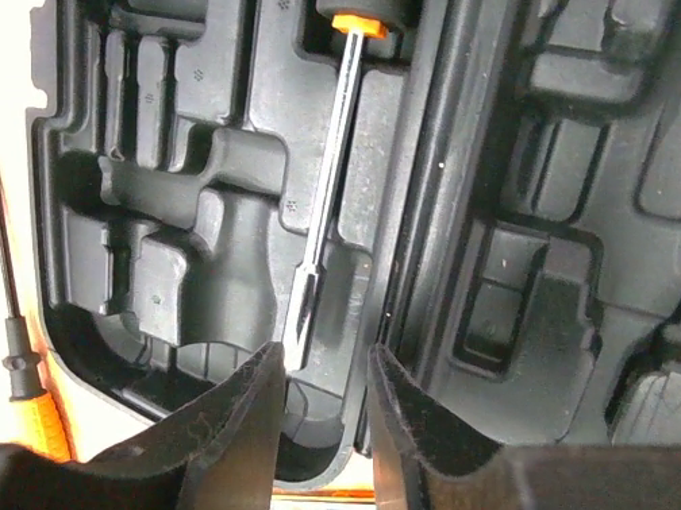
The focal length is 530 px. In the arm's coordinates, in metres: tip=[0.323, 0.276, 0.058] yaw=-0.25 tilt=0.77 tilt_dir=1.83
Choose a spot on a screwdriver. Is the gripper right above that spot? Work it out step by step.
Screwdriver: pixel (41, 425)
Where the gripper would land: (347, 342)
Gap right in the picture ≈ -0.186 m
Gap up in the picture ≈ -0.079 m
Picture right, in the arm's axes = (cos(yaw), sin(yaw)) = (cos(-0.25), sin(-0.25)) = (0.969, -0.247)
Picture up, in the arm's axes = (-sin(yaw), cos(yaw)) = (0.247, 0.969)
Move = gap right × picture right + gap up × picture up = -0.186 × (0.969, -0.247) + (-0.079) × (0.247, 0.969) = (-0.200, -0.031) m
Target = tip + move = (0.323, 0.276) + (-0.200, -0.031) = (0.123, 0.245) m
Length of the move = √((-0.200)² + (-0.031)²) = 0.202 m
Lined up (within 0.02 m)? 0.202 ≥ 0.02, so no
